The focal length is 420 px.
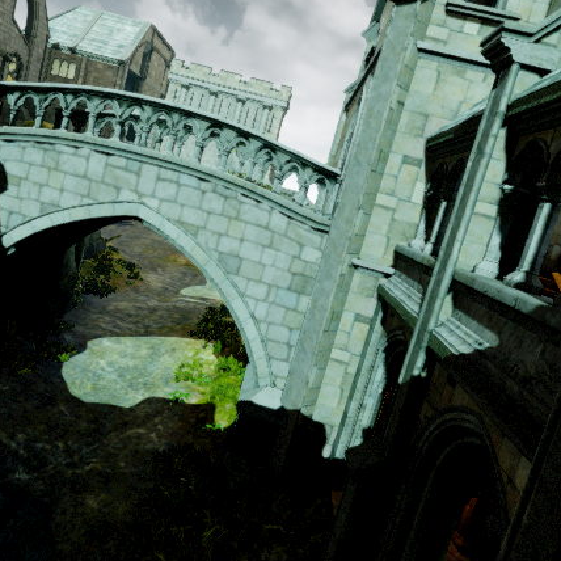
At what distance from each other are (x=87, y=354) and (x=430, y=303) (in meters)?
11.4

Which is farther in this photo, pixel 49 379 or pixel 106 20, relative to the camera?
pixel 106 20

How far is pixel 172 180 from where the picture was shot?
9558 mm

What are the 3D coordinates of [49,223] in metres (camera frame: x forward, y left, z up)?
(9.79, 5.70, 1.40)

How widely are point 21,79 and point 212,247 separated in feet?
118

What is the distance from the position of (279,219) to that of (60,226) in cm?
540

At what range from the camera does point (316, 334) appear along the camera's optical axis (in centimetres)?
954

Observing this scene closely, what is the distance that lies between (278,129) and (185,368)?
37671 millimetres

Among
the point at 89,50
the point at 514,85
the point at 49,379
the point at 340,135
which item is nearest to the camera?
the point at 514,85

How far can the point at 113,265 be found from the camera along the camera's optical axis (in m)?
23.3

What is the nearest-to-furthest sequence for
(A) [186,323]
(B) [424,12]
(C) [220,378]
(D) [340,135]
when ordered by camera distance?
(B) [424,12]
(C) [220,378]
(D) [340,135]
(A) [186,323]

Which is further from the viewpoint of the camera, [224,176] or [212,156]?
[212,156]

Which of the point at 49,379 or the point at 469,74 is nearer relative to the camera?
the point at 469,74

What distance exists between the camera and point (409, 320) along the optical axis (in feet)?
23.6

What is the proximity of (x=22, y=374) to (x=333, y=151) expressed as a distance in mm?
12817

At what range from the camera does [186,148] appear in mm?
45907

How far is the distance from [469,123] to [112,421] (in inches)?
419

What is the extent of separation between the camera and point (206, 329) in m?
16.9

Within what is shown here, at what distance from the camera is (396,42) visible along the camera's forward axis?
8.41 metres

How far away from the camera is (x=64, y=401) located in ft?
36.6

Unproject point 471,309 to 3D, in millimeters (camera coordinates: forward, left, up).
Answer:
(5739, -2448, -351)

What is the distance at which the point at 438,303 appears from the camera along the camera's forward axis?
618 cm

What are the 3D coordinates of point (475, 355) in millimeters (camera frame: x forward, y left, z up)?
(5179, -2226, -841)
